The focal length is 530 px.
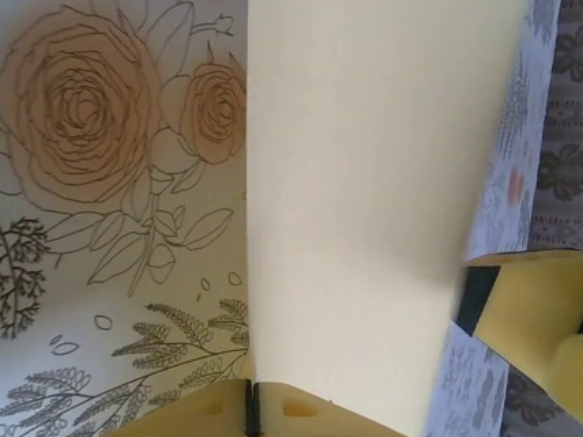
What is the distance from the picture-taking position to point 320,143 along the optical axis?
15.8cm

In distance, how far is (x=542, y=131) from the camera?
607 millimetres

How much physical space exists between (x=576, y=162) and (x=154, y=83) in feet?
2.116

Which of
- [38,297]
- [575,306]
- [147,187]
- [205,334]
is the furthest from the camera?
[575,306]

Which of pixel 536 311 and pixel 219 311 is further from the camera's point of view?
pixel 536 311

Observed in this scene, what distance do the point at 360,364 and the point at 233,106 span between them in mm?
104

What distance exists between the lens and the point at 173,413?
0.077 m

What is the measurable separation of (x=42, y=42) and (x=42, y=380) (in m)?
0.067

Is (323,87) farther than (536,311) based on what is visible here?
No

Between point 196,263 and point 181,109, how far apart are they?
0.133 feet

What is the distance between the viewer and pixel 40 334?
10.2cm

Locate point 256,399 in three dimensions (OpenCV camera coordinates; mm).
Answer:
(-5, 28, 82)

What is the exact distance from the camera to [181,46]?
12.5cm

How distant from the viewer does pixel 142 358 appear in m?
0.128

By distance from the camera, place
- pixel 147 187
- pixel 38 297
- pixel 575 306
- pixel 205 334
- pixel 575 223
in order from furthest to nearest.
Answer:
pixel 575 223 → pixel 575 306 → pixel 205 334 → pixel 147 187 → pixel 38 297

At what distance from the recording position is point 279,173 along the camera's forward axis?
0.148 metres

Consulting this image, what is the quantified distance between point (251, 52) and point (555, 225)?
2.025ft

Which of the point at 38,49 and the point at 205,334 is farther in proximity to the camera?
the point at 205,334

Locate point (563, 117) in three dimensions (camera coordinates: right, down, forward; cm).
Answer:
(32.1, -12.0, 65.7)

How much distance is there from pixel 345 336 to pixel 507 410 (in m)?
0.603

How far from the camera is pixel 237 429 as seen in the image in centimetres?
7.3

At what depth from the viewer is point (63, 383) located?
0.108m

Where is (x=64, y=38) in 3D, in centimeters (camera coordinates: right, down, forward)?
(-4.4, -3.5, 9.8)
